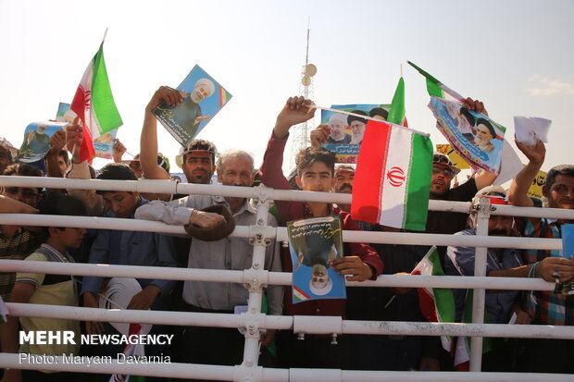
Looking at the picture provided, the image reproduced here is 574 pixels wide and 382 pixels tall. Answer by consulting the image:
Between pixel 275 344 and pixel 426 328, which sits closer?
pixel 426 328

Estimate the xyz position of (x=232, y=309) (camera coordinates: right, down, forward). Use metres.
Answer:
(-0.36, 0.78, 2.79)

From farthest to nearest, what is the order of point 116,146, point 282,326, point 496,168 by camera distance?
point 116,146 > point 496,168 > point 282,326

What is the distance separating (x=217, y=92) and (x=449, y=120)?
160 cm

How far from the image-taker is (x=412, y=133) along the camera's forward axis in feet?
8.21

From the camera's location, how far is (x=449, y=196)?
397 cm

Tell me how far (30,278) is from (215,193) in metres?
1.35

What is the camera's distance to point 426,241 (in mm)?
2471

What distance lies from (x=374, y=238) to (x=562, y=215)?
1.16 metres

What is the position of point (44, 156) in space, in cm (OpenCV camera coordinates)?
(-199, -28, 350)

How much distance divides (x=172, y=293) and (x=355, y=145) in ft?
8.80

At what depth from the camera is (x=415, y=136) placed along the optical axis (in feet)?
8.22

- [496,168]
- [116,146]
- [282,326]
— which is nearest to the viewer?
[282,326]

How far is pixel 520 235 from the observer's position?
10.5 ft

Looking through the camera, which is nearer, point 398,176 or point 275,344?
point 398,176

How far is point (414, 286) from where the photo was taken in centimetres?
241

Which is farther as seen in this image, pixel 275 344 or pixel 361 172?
pixel 275 344

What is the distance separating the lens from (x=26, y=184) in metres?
2.59

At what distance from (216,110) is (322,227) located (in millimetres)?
1236

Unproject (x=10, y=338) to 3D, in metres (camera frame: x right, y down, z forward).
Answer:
(-1.74, 0.93, 2.67)

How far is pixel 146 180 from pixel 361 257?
1.38 metres

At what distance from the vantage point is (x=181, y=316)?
2326 mm

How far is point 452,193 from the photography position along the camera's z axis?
13.0ft
